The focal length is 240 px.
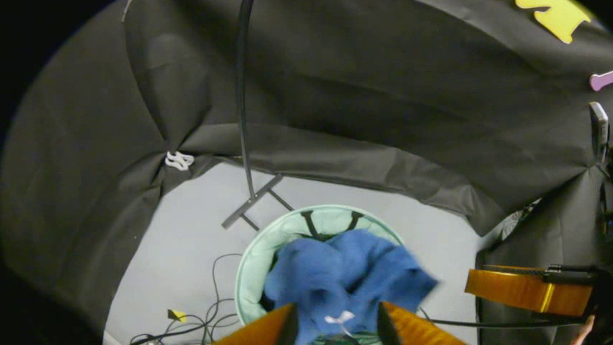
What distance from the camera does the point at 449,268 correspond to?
757 mm

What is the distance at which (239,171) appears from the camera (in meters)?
0.931

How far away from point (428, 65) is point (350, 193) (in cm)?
64.8

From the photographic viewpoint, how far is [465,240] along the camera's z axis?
843mm

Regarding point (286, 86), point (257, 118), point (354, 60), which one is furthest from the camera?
point (257, 118)

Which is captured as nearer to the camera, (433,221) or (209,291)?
(209,291)

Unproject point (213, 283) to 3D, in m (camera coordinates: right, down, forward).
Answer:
(-0.323, 0.388, 0.630)

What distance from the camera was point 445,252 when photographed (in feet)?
2.635

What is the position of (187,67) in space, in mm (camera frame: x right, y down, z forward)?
(-358, -364, 548)

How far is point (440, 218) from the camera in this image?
908 millimetres

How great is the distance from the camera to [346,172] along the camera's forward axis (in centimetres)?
88.1

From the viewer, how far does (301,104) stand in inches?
25.89

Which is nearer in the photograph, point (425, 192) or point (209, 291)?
point (209, 291)

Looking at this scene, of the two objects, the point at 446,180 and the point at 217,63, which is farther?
the point at 446,180

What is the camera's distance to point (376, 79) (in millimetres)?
522

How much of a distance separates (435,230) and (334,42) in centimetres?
91.0

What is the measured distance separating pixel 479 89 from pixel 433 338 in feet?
2.064

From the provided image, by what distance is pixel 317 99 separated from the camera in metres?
0.632

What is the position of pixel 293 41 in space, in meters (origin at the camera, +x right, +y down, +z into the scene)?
(-0.046, -0.354, 0.464)

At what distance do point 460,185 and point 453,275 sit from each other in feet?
1.497

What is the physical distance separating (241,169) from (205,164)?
160 mm

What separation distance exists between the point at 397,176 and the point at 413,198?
0.572 feet

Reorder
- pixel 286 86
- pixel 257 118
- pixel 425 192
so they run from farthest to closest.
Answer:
pixel 425 192
pixel 257 118
pixel 286 86
